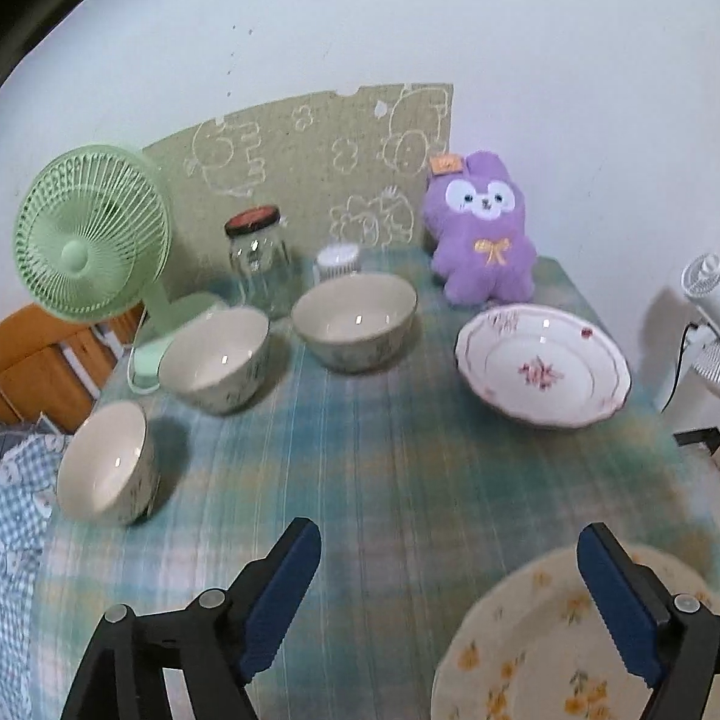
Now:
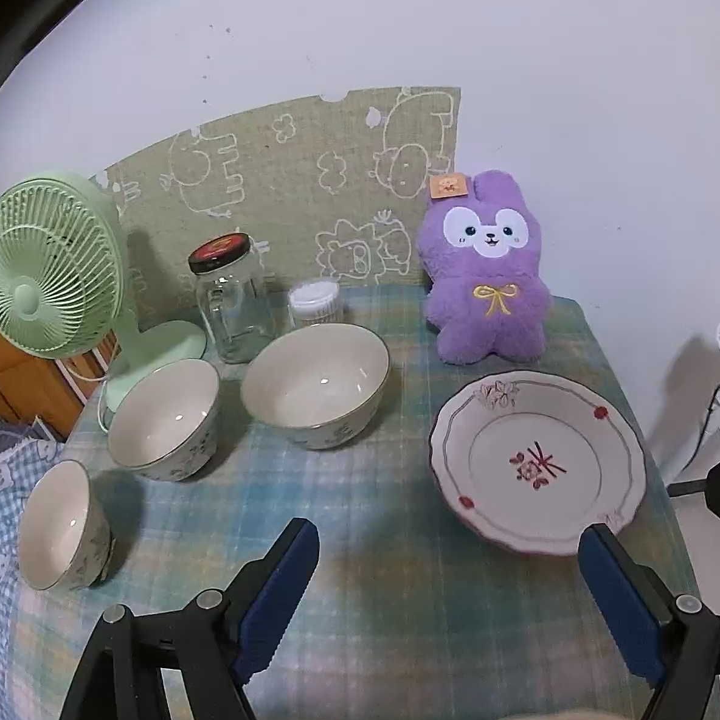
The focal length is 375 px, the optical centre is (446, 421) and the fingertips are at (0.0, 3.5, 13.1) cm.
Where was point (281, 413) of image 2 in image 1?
[330, 336]
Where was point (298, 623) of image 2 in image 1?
[355, 510]
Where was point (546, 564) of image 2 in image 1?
[558, 444]
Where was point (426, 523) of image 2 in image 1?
[457, 419]
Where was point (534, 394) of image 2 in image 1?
[531, 322]
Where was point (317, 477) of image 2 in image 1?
[357, 395]
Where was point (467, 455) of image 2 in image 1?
[484, 365]
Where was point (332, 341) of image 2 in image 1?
[362, 286]
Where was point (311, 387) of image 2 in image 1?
[347, 323]
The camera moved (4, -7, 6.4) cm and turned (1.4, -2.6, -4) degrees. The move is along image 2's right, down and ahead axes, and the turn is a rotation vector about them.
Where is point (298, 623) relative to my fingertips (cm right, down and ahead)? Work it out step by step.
Match in image 1: (355, 510)
Lens distortion: too large to triangulate
Depth ~ 22.1 cm
Right of the camera ~ -10.4 cm
Down from the camera ~ 14.2 cm
From the fingertips = (right, down, depth) - fingertips = (-10.4, 14.2, 22.1) - (0.0, 3.5, 13.1) = (-10.4, 10.7, 9.0) cm
Between the fingers? no
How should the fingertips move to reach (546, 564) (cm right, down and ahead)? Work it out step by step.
Match in image 1: (558, 444)
Lens distortion: too large to triangulate
Depth ~ 25.7 cm
Right of the camera ~ 7.4 cm
Down from the camera ~ 10.6 cm
From the fingertips = (right, down, depth) - fingertips = (7.4, 10.6, 25.7) - (0.0, 3.5, 13.1) = (7.4, 7.1, 12.6) cm
Between the fingers? no
